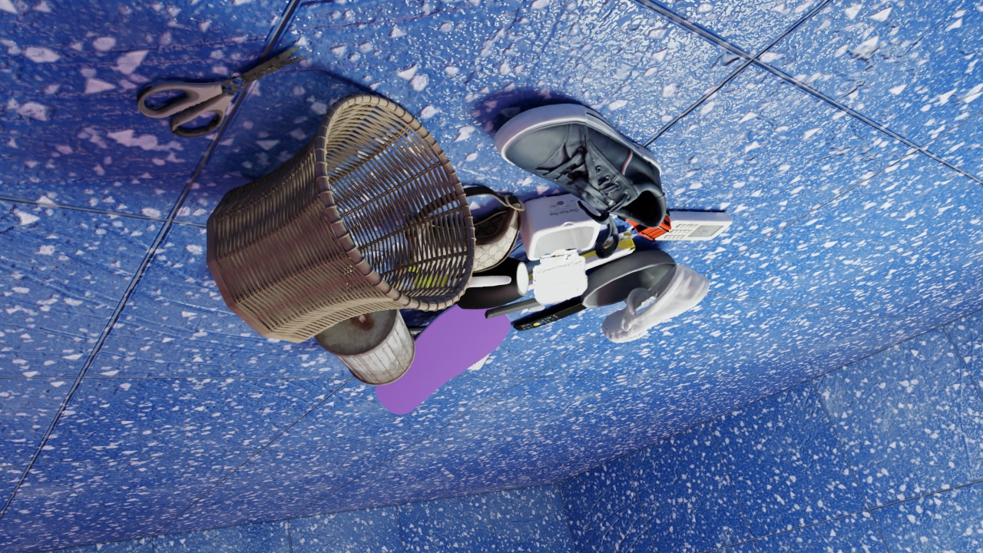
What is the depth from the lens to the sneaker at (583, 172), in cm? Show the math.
Opposite edges: (513, 116), (665, 218)
Actual span across the line of sight ≈ 22.6 cm
Span in pixels = √((665 − 513)² + (218 − 116)²) = 183 px
Focal length ≈ 700 px
Distance = focal length × actual span / span in pixels = 700 × 22.6 / 183 = 86.4 cm
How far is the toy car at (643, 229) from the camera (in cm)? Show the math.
Opposite edges: (623, 219), (668, 215)
Actual span across the line of sight ≈ 6.8 cm
Span in pixels = √((668 − 623)² + (219 − 215)²) = 45 px
Distance = focal length × actual span / span in pixels = 700 × 6.8 / 45 = 105.8 cm
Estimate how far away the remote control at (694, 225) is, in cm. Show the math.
Opposite edges: (656, 239), (731, 217)
Actual span across the line of sight ≈ 12.8 cm
Span in pixels = √((731 − 656)² + (239 − 217)²) = 78 px
Distance = focal length × actual span / span in pixels = 700 × 12.8 / 78 = 114.9 cm
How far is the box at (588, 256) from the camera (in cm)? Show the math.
Opposite edges: (529, 275), (632, 238)
Actual span across the line of sight ≈ 17.9 cm
Span in pixels = √((632 − 529)² + (275 − 238)²) = 109 px
Distance = focal length × actual span / span in pixels = 700 × 17.9 / 109 = 115.0 cm
